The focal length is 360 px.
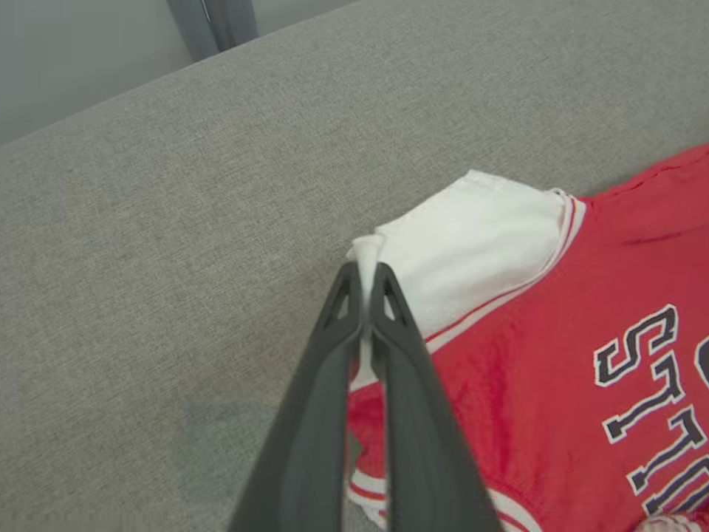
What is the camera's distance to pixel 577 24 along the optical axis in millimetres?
286

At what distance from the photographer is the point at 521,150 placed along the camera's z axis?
0.790 feet

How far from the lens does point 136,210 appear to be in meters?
0.206

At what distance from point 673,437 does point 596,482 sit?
0.060 m

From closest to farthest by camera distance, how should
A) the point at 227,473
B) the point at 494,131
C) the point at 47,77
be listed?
the point at 227,473
the point at 494,131
the point at 47,77

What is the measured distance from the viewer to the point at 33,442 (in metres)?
0.173

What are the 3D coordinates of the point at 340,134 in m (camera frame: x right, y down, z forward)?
(-0.009, -0.086, 0.232)

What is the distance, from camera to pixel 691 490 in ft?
0.674

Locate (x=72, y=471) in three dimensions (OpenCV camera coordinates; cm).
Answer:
(-13.7, 10.0, 17.1)

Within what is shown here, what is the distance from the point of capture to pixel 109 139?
0.729 ft

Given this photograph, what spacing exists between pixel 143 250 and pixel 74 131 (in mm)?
104

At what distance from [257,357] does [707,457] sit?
273 mm

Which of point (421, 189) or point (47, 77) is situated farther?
point (47, 77)

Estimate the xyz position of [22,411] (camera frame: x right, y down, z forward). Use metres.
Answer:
(-0.166, 0.073, 0.175)

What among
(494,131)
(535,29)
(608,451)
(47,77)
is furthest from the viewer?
(47,77)

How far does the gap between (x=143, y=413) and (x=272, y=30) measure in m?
0.584

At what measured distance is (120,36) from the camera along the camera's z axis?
44.5cm

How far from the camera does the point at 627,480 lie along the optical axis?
19.9cm

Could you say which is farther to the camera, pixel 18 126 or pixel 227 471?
pixel 18 126

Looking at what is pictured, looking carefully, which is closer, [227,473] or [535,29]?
[227,473]

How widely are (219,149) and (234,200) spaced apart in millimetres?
38

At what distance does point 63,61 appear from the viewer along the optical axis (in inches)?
17.08

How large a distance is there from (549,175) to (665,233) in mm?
82
